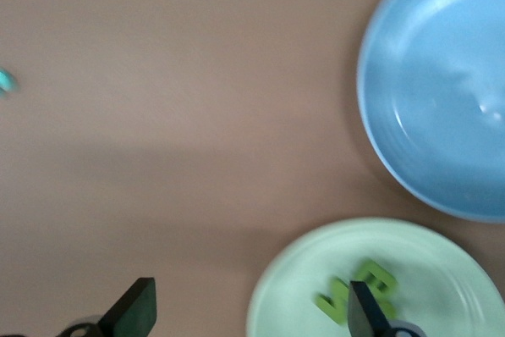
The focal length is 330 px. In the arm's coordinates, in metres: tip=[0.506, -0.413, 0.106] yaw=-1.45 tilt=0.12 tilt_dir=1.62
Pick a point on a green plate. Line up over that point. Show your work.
Green plate: at (446, 295)
Spot straight below the gripper: (277, 235)
Error right in the image ≈ 0.135 m
Error up in the image ≈ -0.045 m
Image right, in the arm's axes = (cos(yaw), sin(yaw)) = (cos(-1.45), sin(-1.45)) = (0.121, -0.993)
Image up, in the arm's axes = (-sin(yaw), cos(yaw)) = (0.993, 0.121)
Move = error right × image right + error up × image up = 0.135 × (0.121, -0.993) + (-0.045) × (0.993, 0.121) = (-0.028, -0.140) m
Target = tip + move = (0.506, -0.413) + (-0.028, -0.140) = (0.478, -0.553) m
Length of the move = √((-0.028)² + (-0.140)²) = 0.143 m
Already lined up (within 0.02 m)? 0.143 ≥ 0.02, so no
